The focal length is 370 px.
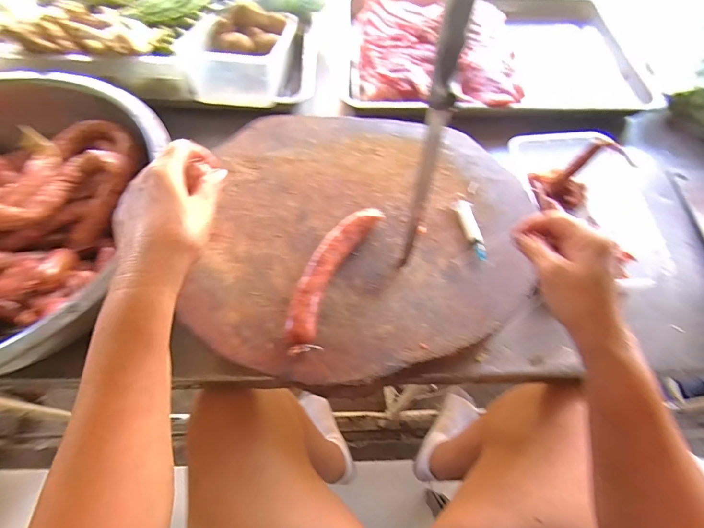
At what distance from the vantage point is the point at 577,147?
22.48 inches

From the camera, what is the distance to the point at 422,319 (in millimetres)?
399

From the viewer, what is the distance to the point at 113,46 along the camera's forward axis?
1.759 ft

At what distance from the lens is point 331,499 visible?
0.447 metres

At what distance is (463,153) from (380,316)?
280 millimetres

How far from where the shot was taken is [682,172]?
611 millimetres

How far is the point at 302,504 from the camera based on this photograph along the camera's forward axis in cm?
42.5

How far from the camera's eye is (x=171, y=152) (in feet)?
1.021

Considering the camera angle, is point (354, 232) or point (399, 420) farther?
point (399, 420)

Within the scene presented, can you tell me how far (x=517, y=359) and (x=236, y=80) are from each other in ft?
1.934

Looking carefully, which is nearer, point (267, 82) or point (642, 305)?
point (642, 305)

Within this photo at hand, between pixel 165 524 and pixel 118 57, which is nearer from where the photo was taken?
pixel 165 524

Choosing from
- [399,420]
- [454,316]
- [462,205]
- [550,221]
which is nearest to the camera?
[550,221]

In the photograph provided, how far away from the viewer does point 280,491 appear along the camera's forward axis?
42.5 centimetres

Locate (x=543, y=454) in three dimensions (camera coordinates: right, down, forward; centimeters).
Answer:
(23.1, 23.0, 44.3)

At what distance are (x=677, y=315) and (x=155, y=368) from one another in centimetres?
63.3

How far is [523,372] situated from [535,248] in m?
0.202

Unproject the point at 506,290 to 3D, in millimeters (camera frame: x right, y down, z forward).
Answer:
(179, 31, 428)

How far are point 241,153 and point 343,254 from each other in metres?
0.225

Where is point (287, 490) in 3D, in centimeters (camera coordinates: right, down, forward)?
(-7.5, 26.4, 42.8)

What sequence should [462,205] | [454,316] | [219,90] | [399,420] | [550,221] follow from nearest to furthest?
[550,221] < [454,316] < [462,205] < [219,90] < [399,420]

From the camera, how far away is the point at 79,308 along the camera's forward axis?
36.0cm

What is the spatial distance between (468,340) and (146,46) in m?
0.638
